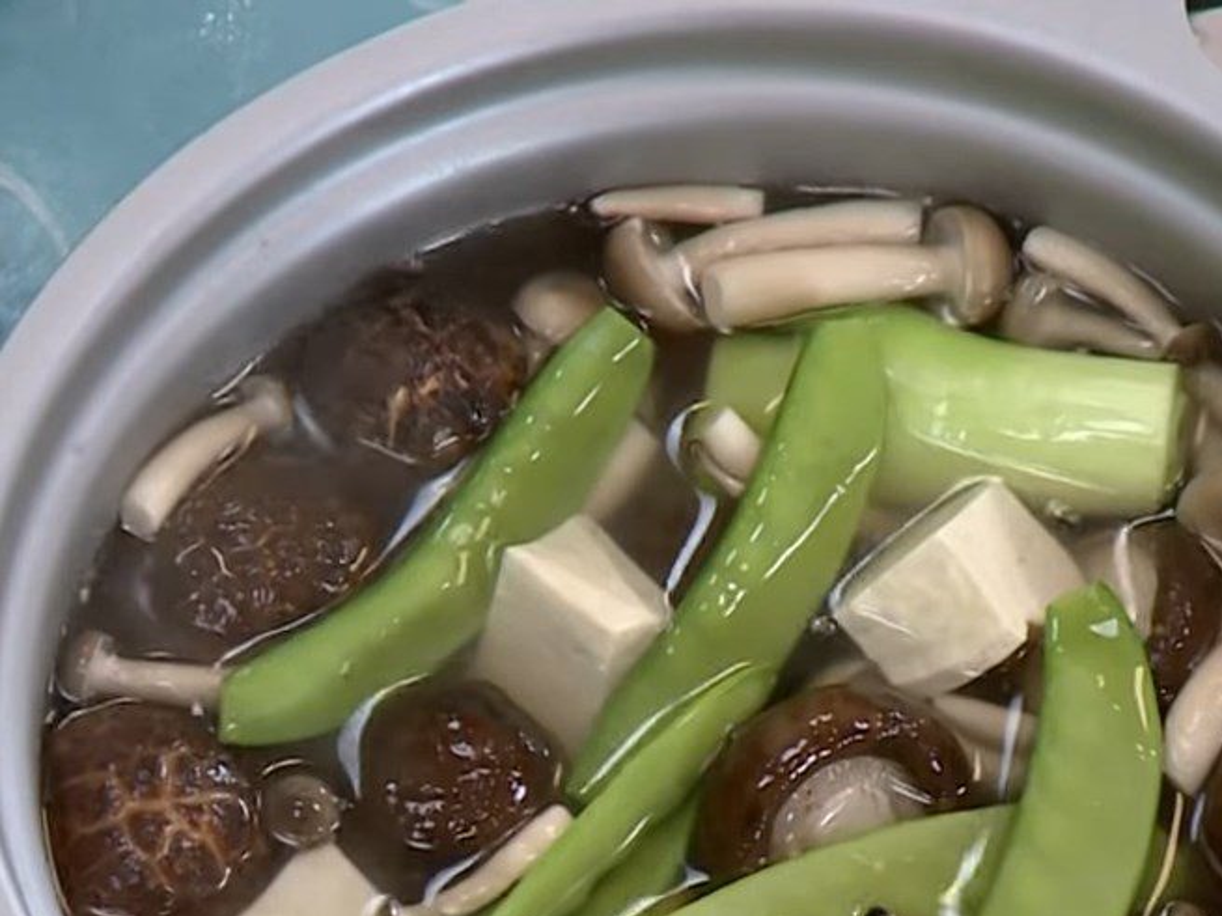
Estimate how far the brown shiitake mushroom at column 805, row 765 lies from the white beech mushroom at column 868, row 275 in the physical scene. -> 0.084 m.
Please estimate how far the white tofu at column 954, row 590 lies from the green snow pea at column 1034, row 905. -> 0.048 m.
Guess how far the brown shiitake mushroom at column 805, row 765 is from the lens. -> 0.456 m.
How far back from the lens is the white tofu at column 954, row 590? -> 0.468 m.
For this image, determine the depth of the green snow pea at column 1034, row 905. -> 0.448 m.
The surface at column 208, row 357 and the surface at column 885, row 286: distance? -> 0.100 m.
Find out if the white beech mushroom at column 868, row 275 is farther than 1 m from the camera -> No.
